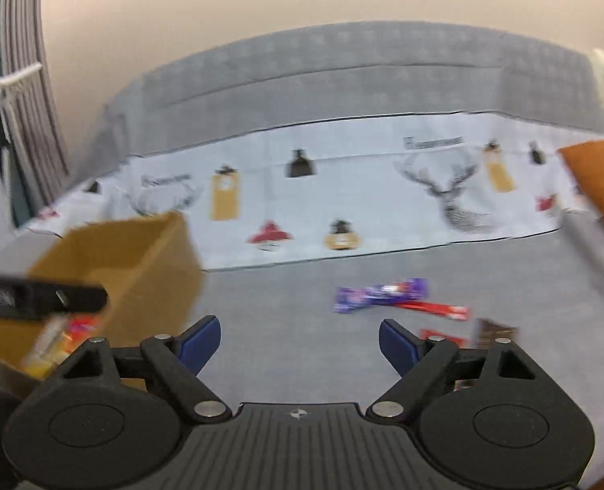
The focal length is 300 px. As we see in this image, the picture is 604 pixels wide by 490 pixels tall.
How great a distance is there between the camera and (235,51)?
2.007 feet

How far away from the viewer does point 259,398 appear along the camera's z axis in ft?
0.98

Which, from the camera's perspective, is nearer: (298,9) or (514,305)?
(514,305)

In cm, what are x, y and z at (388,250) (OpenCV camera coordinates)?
(14.7, 0.9, 50.2)

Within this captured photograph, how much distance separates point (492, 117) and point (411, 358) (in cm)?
70.7

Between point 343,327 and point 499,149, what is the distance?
1.799 feet

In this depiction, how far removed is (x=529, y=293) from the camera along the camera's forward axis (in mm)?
349

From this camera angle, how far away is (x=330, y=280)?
463 millimetres

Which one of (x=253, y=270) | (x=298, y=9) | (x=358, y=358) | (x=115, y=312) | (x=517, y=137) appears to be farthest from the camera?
(x=298, y=9)

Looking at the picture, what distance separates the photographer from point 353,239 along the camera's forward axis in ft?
1.75

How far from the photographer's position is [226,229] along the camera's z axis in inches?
23.32

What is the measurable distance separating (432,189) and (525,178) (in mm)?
254

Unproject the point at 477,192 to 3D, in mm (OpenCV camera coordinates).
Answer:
(364, -110, 545)

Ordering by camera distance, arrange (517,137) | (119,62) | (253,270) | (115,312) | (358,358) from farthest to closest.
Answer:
(119,62) > (517,137) > (253,270) > (358,358) > (115,312)

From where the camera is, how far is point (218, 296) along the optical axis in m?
0.47

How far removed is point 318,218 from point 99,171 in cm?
64.2

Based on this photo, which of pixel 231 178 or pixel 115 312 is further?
pixel 231 178

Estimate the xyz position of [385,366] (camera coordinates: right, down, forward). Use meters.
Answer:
(0.094, 0.136, 0.312)

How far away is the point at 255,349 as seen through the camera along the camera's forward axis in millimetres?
363

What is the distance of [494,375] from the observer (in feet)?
0.21

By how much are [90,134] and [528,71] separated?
1.23 meters

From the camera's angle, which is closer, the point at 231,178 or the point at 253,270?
the point at 253,270

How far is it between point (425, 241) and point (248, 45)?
599 mm
